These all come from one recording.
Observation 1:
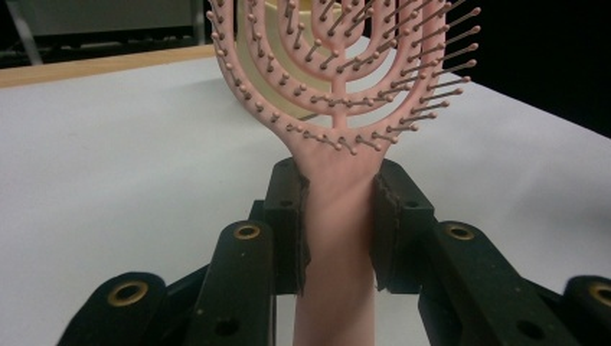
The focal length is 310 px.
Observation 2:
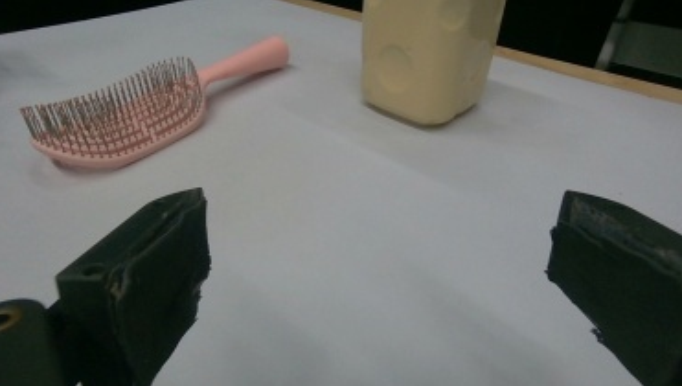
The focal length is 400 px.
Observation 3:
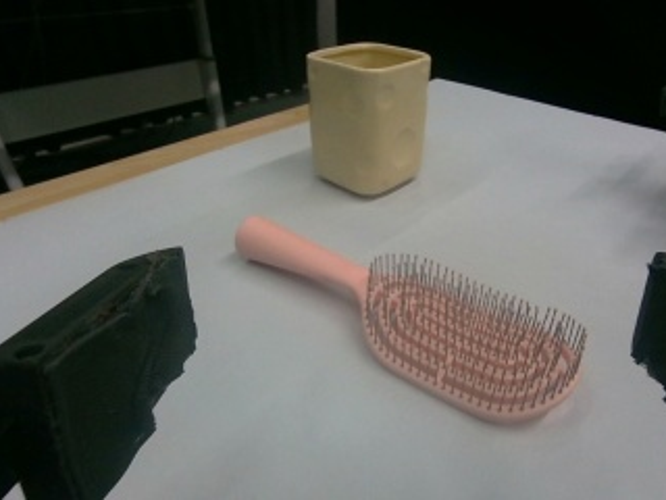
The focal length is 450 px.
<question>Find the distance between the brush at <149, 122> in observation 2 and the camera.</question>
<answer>11.1 in.</answer>
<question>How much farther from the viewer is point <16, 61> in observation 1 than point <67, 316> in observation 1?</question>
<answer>50.4 in.</answer>
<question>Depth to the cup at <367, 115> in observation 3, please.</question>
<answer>13.7 in.</answer>
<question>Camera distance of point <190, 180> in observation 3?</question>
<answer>17.1 in.</answer>
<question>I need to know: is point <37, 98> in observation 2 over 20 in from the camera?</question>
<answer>No.</answer>
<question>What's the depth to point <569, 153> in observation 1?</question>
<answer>14.7 in.</answer>
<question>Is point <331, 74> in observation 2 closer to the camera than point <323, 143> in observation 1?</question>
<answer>No.</answer>
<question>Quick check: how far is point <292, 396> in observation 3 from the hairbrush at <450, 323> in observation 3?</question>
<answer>3.8 in.</answer>
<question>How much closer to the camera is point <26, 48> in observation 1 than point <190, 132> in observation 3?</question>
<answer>34.7 in.</answer>
